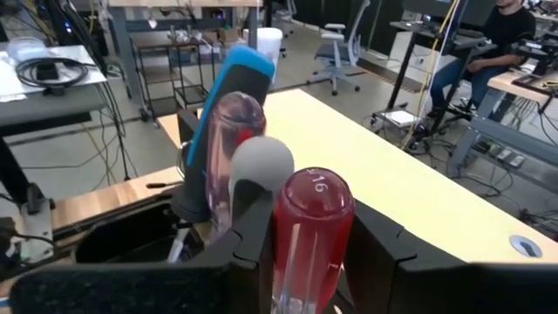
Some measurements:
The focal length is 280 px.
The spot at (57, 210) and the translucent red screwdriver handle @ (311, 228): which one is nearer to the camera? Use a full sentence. Between the spot at (57, 210) and the translucent red screwdriver handle @ (311, 228), the one closer to the camera is the translucent red screwdriver handle @ (311, 228).
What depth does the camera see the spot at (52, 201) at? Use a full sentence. Looking through the camera, the spot at (52, 201) is about 27.3 inches away.
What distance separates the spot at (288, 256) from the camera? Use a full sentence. In camera coordinates, the spot at (288, 256) has a depth of 3.5 inches.
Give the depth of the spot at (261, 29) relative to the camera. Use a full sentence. The camera is separated from the spot at (261, 29) by 122.9 inches.
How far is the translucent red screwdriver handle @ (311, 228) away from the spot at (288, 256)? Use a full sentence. The distance separating the translucent red screwdriver handle @ (311, 228) and the spot at (288, 256) is roughly 0.6 inches.
